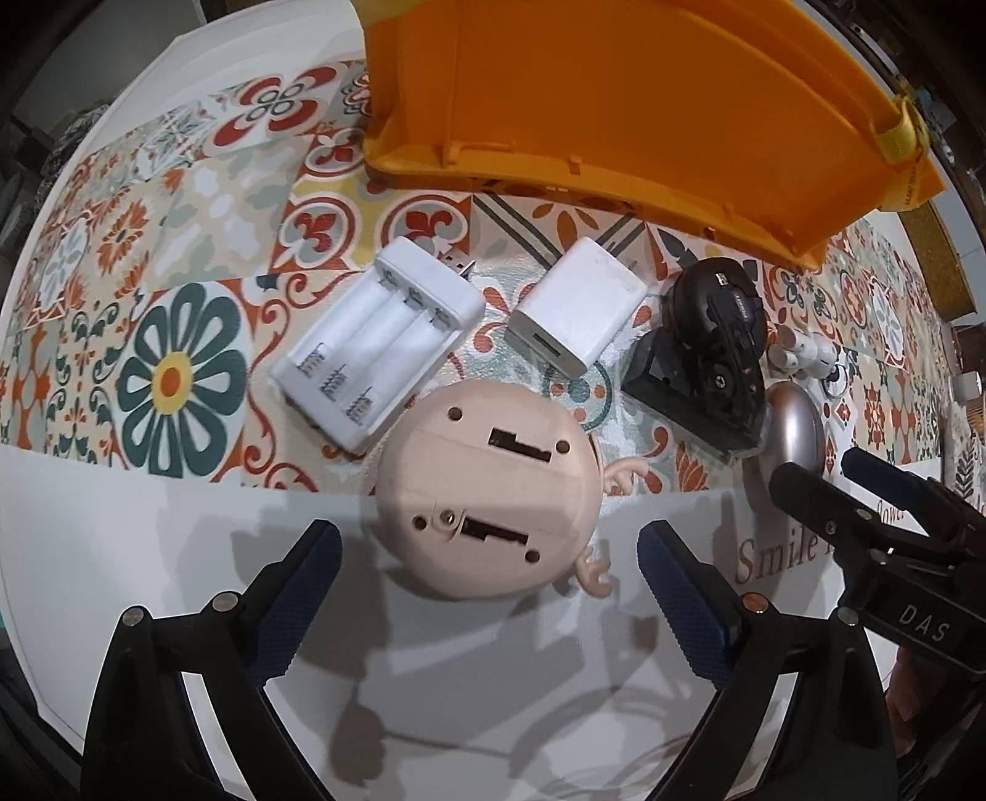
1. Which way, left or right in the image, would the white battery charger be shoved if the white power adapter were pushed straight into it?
left
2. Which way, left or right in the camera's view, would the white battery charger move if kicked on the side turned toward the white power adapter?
left
